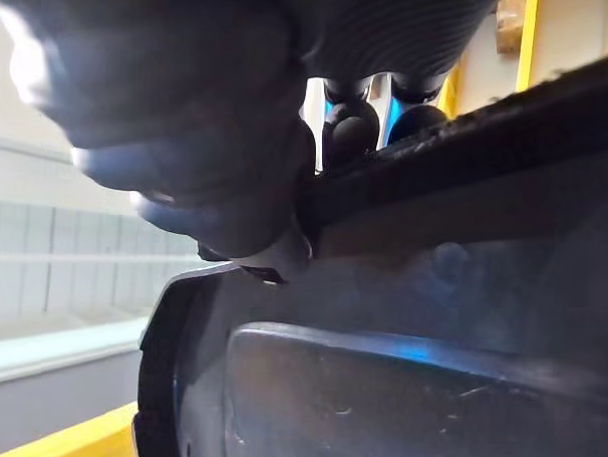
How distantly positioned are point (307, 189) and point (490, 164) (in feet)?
0.149

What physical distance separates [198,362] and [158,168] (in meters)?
0.162

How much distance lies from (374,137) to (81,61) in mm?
76

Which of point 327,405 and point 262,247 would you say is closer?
point 262,247

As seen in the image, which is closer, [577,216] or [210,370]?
[577,216]

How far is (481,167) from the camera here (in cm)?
7.8

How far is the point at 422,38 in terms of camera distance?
0.209 ft

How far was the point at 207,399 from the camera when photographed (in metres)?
0.172

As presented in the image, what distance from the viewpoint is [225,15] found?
1.71 inches

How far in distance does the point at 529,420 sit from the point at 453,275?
1.44 inches

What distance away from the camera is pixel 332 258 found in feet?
0.354

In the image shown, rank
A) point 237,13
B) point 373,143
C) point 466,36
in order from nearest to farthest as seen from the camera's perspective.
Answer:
point 237,13
point 466,36
point 373,143

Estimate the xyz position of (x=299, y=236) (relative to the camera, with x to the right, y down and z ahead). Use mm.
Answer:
(-1, 2, 87)

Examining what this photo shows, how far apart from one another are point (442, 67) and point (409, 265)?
0.054m

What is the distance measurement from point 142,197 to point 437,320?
0.086m

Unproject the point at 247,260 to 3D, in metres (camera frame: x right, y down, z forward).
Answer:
(-0.015, 0.008, 0.078)

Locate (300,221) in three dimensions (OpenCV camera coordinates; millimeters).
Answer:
(-1, -2, 94)

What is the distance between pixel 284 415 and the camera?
0.133 meters

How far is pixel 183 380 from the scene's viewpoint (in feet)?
0.618

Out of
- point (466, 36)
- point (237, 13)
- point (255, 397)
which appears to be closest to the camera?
point (237, 13)

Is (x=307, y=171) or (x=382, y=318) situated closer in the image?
(x=307, y=171)

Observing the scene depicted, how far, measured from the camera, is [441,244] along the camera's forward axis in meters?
0.090

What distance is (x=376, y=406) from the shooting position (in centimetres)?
10.4
